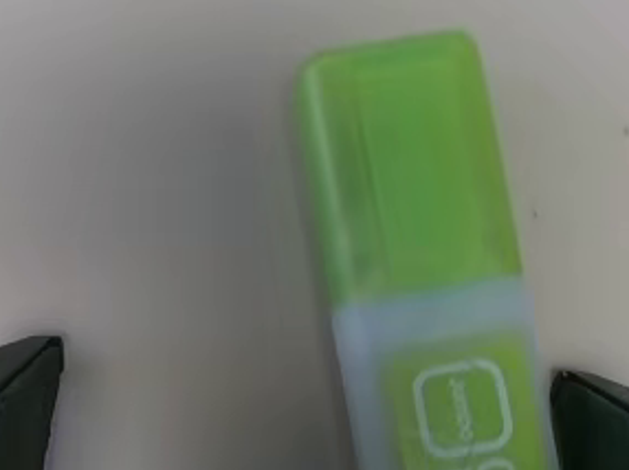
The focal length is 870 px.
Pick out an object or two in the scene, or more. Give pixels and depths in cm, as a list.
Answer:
- lime-green highlighter (440, 396): 10.8 cm

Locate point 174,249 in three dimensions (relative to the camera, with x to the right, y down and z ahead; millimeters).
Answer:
(-20, 2, 122)

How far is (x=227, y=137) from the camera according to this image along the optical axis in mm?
126

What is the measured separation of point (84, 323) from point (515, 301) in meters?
0.058

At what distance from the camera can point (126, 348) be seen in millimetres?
119

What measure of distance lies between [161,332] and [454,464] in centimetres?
4.3

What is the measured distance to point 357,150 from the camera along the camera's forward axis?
0.114 metres

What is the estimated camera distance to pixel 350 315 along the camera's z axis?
4.38 inches

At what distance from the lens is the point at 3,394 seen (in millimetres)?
96

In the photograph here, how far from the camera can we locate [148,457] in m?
0.116

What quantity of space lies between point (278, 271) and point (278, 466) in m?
0.027

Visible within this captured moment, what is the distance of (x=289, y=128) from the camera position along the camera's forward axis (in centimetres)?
12.7

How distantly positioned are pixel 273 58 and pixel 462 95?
0.029 m

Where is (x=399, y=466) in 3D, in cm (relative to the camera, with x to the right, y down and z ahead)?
(1.1, 2.9, 10.7)

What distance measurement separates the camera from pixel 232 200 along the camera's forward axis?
4.89 inches
